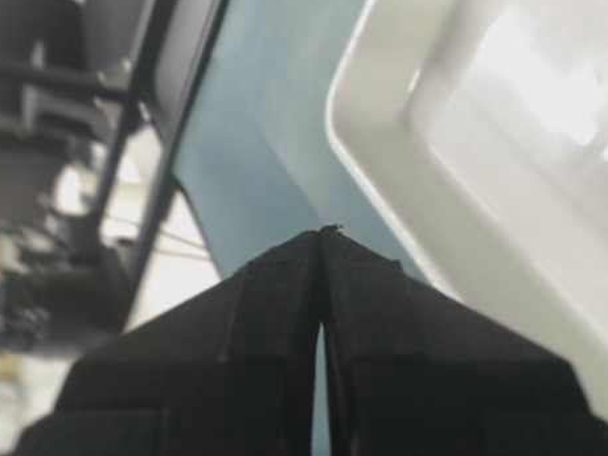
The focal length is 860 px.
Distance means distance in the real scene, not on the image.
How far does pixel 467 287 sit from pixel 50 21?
2.151 metres

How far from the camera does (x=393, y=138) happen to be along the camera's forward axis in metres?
0.502

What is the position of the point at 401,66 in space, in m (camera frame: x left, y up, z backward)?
(-0.056, 0.093, -0.498)

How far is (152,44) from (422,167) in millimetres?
561

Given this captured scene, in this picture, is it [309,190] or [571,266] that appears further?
[309,190]

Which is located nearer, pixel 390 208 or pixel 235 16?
pixel 390 208

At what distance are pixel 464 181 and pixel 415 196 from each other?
0.027 m

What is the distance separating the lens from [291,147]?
0.642 metres

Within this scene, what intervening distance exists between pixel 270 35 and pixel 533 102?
1.056ft

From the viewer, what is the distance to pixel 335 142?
49.1cm

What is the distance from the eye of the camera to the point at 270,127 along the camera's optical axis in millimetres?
674

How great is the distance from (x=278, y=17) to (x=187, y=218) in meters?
0.234

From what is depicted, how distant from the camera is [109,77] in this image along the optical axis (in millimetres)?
1044

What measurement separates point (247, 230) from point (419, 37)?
26.0 cm

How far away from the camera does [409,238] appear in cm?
41.8

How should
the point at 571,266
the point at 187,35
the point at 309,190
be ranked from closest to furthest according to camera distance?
the point at 571,266 < the point at 309,190 < the point at 187,35

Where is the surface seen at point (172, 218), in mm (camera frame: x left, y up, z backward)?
(133, 9, -866)

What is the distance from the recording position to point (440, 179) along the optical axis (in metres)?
0.467

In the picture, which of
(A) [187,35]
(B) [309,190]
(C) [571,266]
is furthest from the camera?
(A) [187,35]

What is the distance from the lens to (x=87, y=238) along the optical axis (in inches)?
40.20

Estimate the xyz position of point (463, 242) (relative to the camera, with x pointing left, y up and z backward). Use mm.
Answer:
(-81, -7, -438)

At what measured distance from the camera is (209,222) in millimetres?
762
